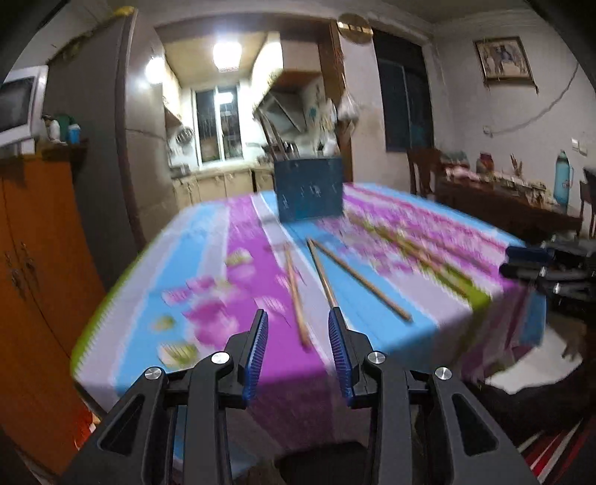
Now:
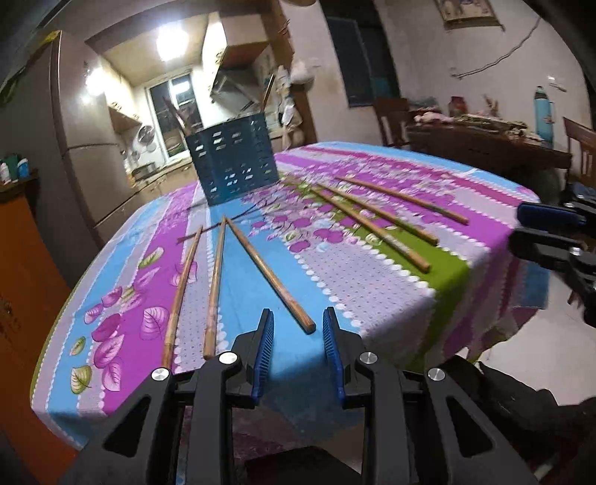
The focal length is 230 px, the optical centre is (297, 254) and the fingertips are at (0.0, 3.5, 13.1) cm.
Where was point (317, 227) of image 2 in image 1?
[393, 261]
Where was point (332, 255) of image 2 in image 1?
[410, 282]
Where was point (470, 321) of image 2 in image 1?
[484, 346]
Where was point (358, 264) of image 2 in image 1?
[428, 290]
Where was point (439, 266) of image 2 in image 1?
[472, 296]
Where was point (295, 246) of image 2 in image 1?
[382, 272]
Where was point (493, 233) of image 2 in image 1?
[506, 282]
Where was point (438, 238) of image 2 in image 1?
[473, 281]
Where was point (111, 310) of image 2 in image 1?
[206, 296]
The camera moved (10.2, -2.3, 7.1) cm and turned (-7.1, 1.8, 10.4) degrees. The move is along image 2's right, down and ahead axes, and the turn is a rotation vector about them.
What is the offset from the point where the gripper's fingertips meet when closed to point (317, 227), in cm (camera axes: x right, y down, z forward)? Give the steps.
In image 1: (393, 261)
Lens distortion: too large to triangulate
Estimated depth: about 23.7 cm
Right of the camera = (x - centre x) * depth / focal length = (317 - 297) * 23.7 / 230 = 2.1 cm
Down from the camera = (y - centre y) * depth / focal length = (227 - 254) * 23.7 / 230 = -2.8 cm
Offset = (right, down, depth) - fingertips = (2.1, -2.8, 23.7) - (0.0, 3.5, 13.1) = (2.1, -6.3, 10.6) cm
Would closing now pinch that exact spot? no
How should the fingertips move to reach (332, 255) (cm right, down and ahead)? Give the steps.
In image 1: (410, 282)
Lens distortion: too large to triangulate
Estimated depth: about 19.0 cm
Right of the camera = (x - centre x) * depth / focal length = (332 - 297) * 19.0 / 230 = 2.9 cm
Down from the camera = (y - centre y) * depth / focal length = (255 - 254) * 19.0 / 230 = 0.1 cm
Offset = (right, down, depth) - fingertips = (2.9, 0.1, 19.0) - (0.0, 3.5, 13.1) = (2.9, -3.4, 5.9) cm
Would closing now pinch that exact spot? no
